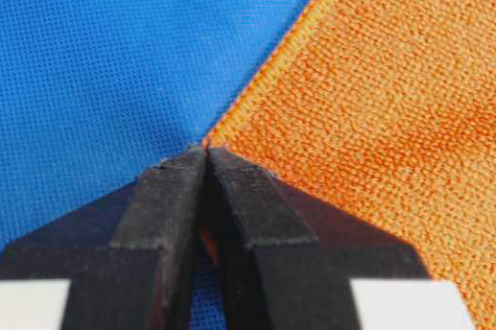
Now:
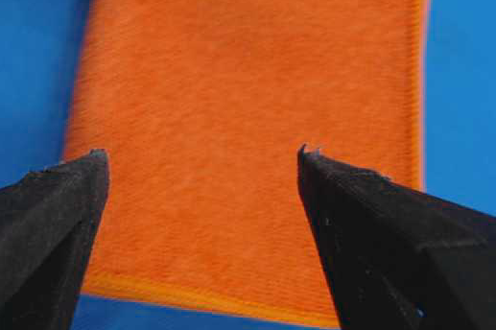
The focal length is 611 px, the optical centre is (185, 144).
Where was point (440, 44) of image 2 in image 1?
out of view
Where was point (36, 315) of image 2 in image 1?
on the gripper
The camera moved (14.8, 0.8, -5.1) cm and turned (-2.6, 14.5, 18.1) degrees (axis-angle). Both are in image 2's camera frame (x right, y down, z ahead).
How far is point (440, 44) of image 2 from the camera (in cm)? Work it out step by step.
In image 1: out of view, so can't triangulate
Depth ≈ 27.2 cm
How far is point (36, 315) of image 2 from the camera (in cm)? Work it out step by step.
In image 1: it moves with the camera, so can't triangulate
Depth ≈ 12.0 cm
